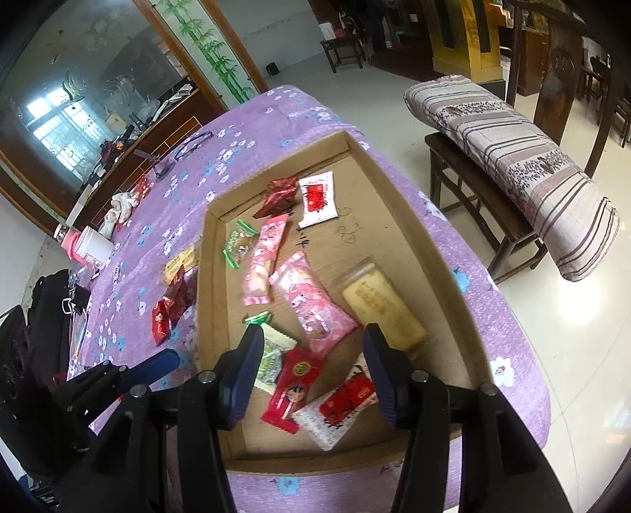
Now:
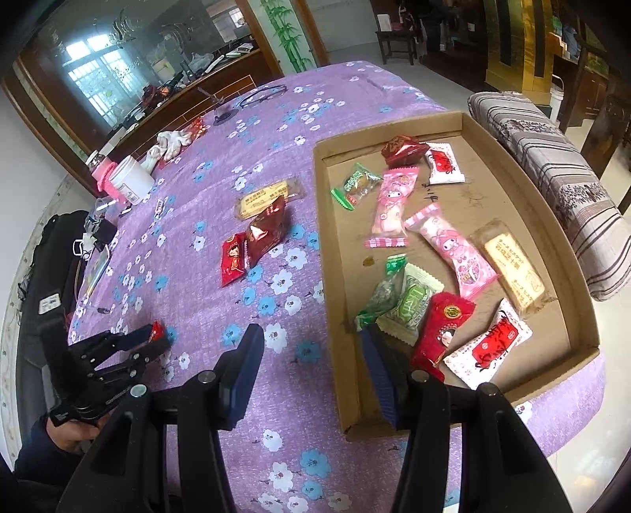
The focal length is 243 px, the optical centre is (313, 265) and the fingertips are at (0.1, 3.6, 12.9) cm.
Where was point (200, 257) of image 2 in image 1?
[143, 320]
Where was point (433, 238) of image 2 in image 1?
[285, 295]
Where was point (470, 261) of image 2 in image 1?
[320, 314]
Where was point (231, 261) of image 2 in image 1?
[157, 325]
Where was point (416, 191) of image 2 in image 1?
[289, 238]
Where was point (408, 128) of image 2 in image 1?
[286, 167]
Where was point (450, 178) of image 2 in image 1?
[320, 217]
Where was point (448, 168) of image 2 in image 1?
[320, 205]
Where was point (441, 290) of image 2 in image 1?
[293, 347]
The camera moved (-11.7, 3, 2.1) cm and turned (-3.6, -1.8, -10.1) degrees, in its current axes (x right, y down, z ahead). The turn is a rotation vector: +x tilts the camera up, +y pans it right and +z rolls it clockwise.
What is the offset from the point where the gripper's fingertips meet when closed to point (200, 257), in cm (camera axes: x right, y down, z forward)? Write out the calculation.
In image 1: (143, 320)
Lens distortion: too large to triangulate
Estimated depth ≈ 29.7 cm
Right of the camera ≈ -15.1 cm
Down from the camera ≈ -1.1 cm
From the fingertips = (right, down, depth) − fingertips = (-15.1, -1.1, 29.7) − (0.1, 3.6, 12.9) = (-15.2, -4.7, 16.8) cm
Between the fingers? no
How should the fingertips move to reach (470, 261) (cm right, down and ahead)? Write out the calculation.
In image 1: (320, 314)
Lens distortion: too large to triangulate
Estimated depth ≈ 16.0 cm
Right of the camera ≈ 12.2 cm
Down from the camera ≈ -0.3 cm
From the fingertips = (right, down, depth) − fingertips = (12.2, -0.3, 16.0) − (0.1, 3.6, 12.9) = (12.1, -3.9, 3.1) cm
Between the fingers? no
